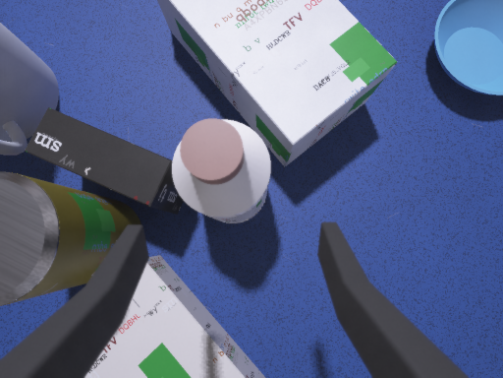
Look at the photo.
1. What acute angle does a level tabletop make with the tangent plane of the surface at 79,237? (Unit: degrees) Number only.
90
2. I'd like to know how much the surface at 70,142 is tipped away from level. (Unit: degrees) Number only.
0
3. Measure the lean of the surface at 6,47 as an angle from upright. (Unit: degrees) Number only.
2
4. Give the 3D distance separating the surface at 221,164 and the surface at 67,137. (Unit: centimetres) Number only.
13
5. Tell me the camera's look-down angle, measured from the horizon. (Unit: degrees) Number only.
81
